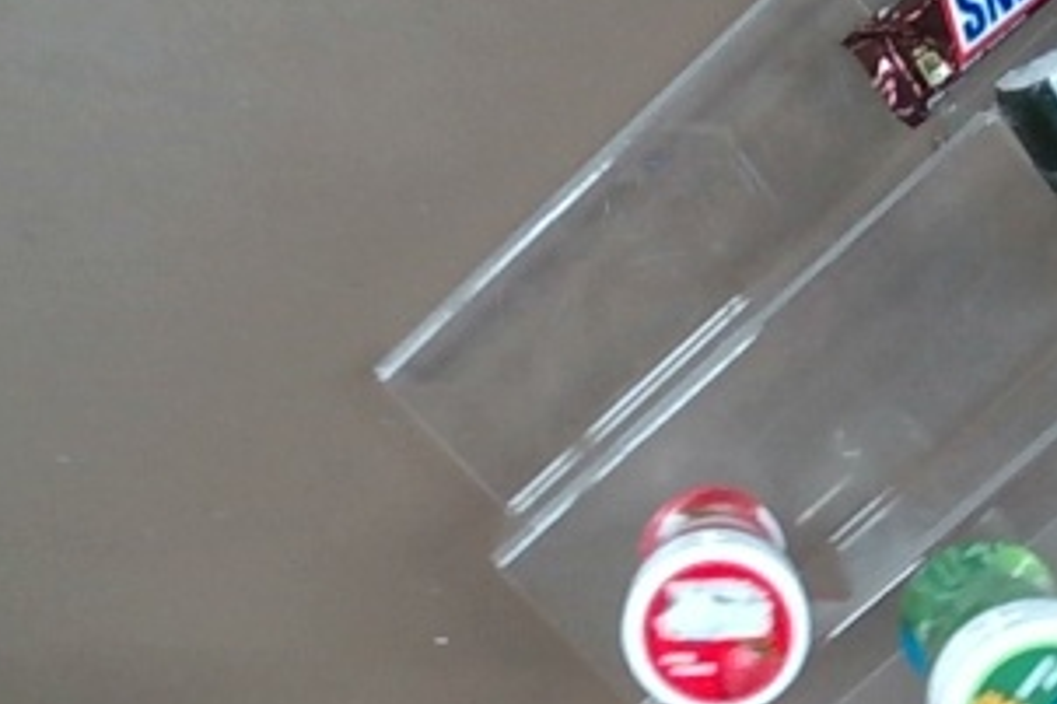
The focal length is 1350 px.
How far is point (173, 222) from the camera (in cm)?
54.2
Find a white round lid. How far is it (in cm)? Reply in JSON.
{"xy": [715, 635], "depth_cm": 39.6}
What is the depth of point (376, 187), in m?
0.539
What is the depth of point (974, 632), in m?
0.342
